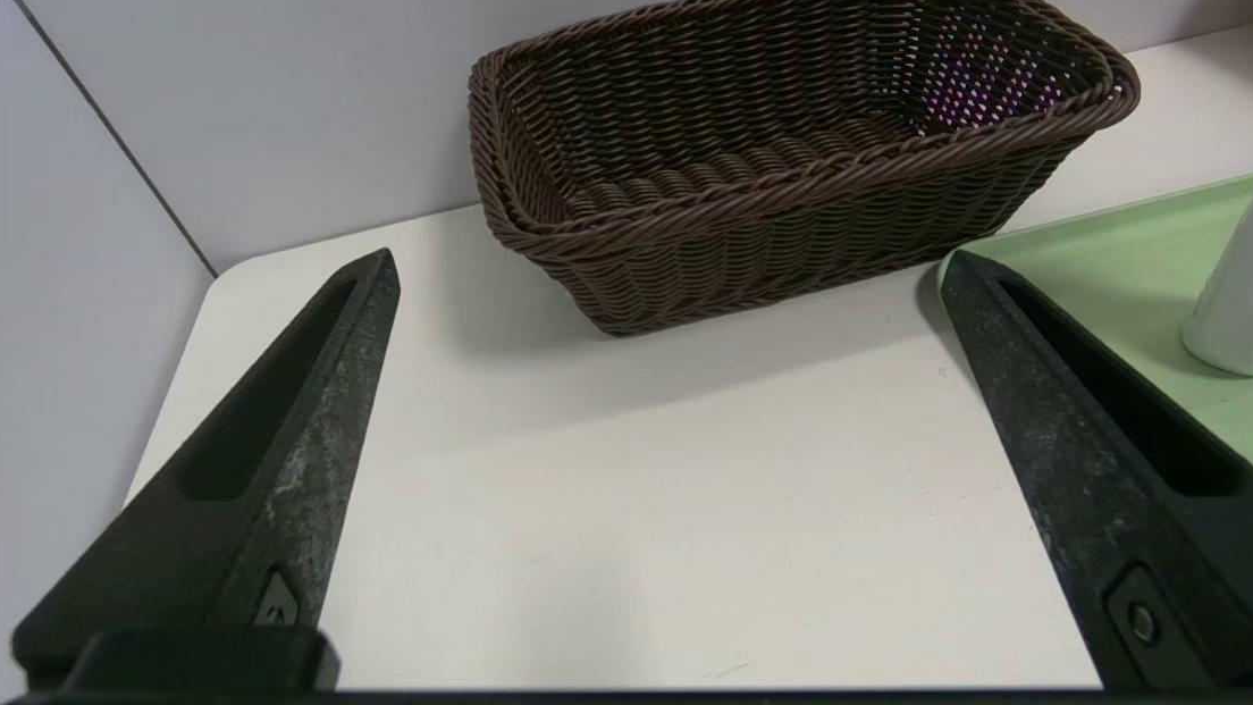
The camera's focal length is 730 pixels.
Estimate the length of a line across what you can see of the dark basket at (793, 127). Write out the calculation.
True size ≈ 29.4 cm
Opposite edges: (483, 208), (1124, 56)
Apparent size = sqrt((1124 - 483)^2 + (208 - 56)^2) = 659 px
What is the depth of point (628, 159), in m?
0.480
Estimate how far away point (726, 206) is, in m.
0.295
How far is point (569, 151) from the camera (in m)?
0.472
